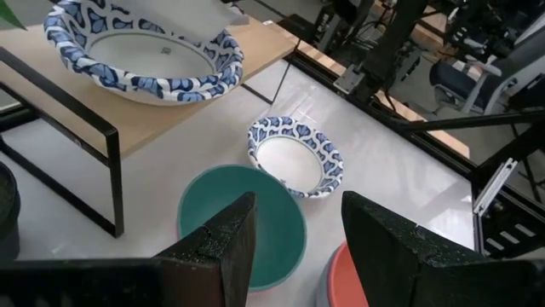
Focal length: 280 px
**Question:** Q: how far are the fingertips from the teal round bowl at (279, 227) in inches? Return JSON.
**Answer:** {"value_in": 9.9}

